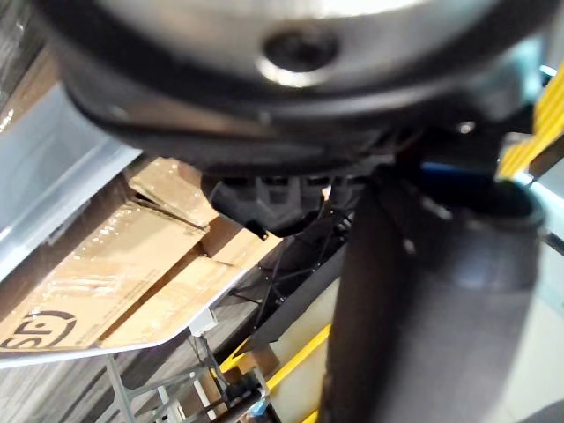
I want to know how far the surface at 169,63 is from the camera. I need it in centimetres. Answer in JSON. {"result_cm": 4.5}
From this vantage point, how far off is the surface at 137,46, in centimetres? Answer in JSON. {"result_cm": 4.4}
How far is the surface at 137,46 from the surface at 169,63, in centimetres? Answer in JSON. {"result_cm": 0.6}
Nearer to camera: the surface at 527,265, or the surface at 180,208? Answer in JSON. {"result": "surface at 527,265"}
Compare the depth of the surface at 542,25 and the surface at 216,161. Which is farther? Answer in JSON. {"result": "surface at 216,161"}
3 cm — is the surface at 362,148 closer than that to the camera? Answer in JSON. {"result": false}
